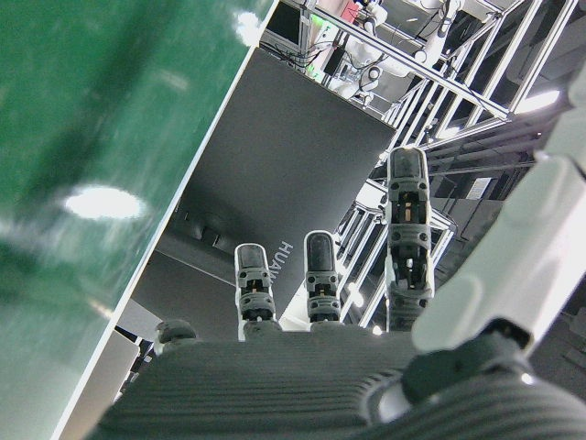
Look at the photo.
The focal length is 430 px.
Operator: Camera distance of the spot at <482, 405>?
Robot: 2.4 inches
Operator: Out of the spot at <503, 314> and the spot at <308, 346>, which one is the farther away?
Robot: the spot at <308, 346>
Operator: What's the length of the vector from the spot at <503, 314> to the spot at <9, 149>?
Robot: 4.0 inches
Operator: the depth at the spot at <154, 403>?
Robot: 3.0 inches
Operator: Ranking the spot at <9, 149> and the spot at <199, 63> by distance from the camera, which comes out farther?
Robot: the spot at <199, 63>
Operator: how far apart the spot at <482, 405> and the spot at <308, 346>
Robot: 1.5 inches
Operator: Next, the distance between the spot at <60, 135> and the spot at <154, 403>.
Robot: 2.7 inches
Operator: I'd like the distance from the camera to the spot at <60, 135>.
Robot: 4.1 inches
